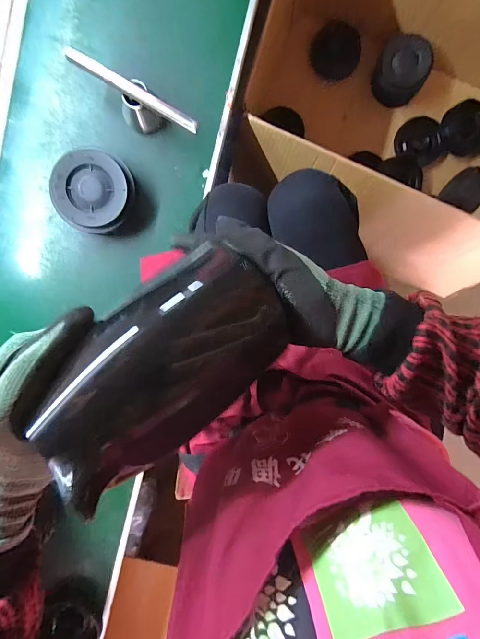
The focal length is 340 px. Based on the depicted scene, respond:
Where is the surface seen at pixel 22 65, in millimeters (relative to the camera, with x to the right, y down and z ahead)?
(-333, -390, 519)

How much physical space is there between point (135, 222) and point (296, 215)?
10.33 inches

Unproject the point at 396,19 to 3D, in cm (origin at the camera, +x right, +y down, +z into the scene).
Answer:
(36.6, -70.4, 79.6)

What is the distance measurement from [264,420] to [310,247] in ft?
0.804

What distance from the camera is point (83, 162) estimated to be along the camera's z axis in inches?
19.33

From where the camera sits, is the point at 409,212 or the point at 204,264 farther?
the point at 409,212

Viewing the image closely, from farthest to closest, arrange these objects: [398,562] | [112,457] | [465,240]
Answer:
[465,240] → [112,457] → [398,562]

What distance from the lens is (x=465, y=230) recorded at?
60.6 centimetres

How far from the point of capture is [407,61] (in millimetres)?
804

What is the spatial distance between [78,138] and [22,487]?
518mm

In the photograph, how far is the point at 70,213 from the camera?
1.648 feet

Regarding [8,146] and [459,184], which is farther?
[459,184]

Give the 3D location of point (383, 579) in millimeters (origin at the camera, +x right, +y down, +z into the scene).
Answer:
(73, 133, 173)

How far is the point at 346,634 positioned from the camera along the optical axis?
160mm

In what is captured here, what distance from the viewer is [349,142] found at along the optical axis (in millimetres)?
922

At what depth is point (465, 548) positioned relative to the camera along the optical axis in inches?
7.05

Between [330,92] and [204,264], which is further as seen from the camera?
[330,92]

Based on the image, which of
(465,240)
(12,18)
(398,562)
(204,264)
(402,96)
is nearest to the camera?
(398,562)

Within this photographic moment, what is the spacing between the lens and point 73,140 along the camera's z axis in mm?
537

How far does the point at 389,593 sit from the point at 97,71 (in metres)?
0.620

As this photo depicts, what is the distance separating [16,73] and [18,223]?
223mm

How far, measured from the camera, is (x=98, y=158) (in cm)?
49.4

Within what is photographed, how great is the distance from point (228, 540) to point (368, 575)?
93 millimetres
